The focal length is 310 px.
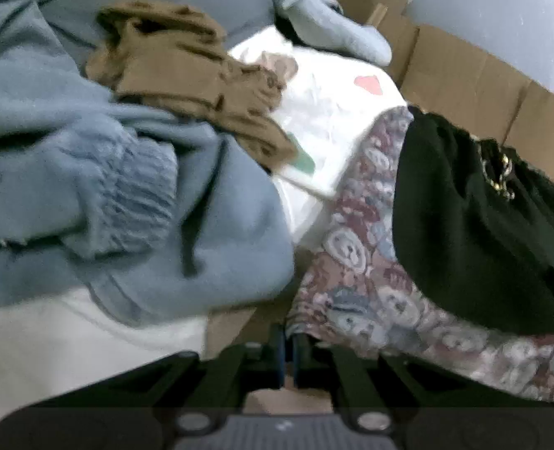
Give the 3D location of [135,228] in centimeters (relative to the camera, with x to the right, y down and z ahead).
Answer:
(-8.3, 0.1, 16.6)

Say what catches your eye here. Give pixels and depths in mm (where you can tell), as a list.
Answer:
- light blue sweatshirt (101, 199): 150 mm
- teddy-bear print fabric (370, 281)
- black garment (482, 232): 290 mm
- crumpled brown garment (188, 78): 246 mm
- white printed cloth (329, 132): 385 mm

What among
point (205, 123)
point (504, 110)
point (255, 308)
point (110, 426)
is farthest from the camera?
point (504, 110)

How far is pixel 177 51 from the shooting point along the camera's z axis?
0.842ft

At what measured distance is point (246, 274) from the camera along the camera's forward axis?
0.187 meters

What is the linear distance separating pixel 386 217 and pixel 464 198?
0.489 ft

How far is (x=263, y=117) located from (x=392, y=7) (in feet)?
2.042

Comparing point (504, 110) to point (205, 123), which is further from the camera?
point (504, 110)

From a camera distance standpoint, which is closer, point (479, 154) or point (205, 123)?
point (205, 123)

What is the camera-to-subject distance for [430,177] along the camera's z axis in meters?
0.354

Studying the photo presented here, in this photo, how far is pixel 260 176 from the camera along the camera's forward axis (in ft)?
0.751

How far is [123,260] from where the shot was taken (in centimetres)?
18.1

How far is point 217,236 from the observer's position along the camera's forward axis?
0.199 meters

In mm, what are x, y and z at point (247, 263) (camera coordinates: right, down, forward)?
(-18, 24, 190)

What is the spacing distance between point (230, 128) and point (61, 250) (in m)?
0.180

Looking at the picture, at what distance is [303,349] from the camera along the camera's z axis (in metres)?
0.107

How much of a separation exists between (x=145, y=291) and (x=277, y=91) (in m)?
0.323

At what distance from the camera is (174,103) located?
23.5 cm
